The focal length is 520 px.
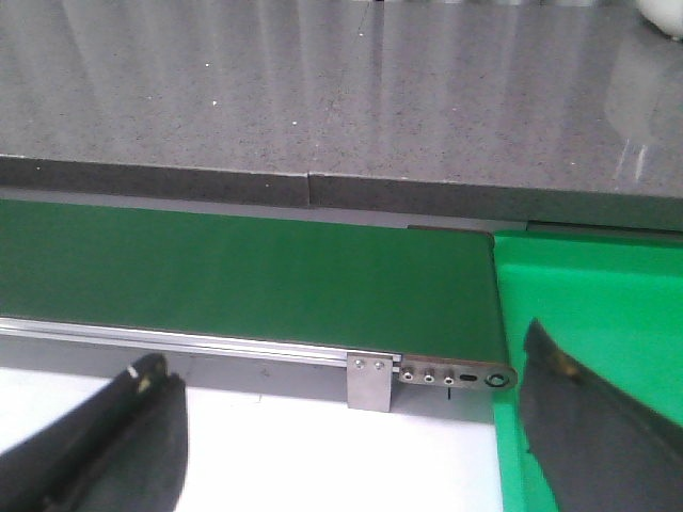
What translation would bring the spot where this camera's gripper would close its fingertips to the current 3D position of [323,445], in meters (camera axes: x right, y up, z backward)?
(-0.014, -0.122, -0.287)

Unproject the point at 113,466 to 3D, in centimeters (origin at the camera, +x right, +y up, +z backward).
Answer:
(-3.6, -3.6, -8.6)

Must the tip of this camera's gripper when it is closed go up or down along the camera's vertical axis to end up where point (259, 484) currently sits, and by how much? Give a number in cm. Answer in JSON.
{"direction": "down", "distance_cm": 14.2}

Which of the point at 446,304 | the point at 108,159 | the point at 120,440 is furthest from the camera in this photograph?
the point at 108,159

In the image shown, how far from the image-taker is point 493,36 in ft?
2.75

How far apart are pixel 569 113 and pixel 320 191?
317mm

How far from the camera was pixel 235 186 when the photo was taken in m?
0.54

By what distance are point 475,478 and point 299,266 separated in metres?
0.21

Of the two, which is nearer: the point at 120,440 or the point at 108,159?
the point at 120,440

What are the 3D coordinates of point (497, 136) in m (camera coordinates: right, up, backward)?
(0.175, 0.118, -0.580)

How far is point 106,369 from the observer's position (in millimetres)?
458

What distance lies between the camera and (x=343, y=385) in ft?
1.45

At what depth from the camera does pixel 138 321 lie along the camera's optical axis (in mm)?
407

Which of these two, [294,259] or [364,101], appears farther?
[364,101]

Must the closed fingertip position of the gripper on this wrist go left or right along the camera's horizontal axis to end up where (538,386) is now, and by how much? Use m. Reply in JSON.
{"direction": "right", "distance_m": 0.037}

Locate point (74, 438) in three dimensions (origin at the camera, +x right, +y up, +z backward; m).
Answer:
(-0.039, -0.029, -0.079)

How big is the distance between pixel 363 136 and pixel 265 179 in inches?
5.04

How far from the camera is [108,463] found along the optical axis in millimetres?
84

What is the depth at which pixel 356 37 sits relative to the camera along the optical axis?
843mm

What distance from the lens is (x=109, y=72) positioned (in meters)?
0.73

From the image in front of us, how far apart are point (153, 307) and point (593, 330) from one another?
388 mm

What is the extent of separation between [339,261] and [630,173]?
302 mm

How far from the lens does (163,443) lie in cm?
10.5

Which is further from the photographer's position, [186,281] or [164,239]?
[164,239]

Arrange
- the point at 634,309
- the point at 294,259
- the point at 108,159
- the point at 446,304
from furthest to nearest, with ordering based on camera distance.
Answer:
1. the point at 108,159
2. the point at 634,309
3. the point at 294,259
4. the point at 446,304

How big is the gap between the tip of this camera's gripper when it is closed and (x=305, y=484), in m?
0.30

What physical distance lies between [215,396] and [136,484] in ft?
1.18
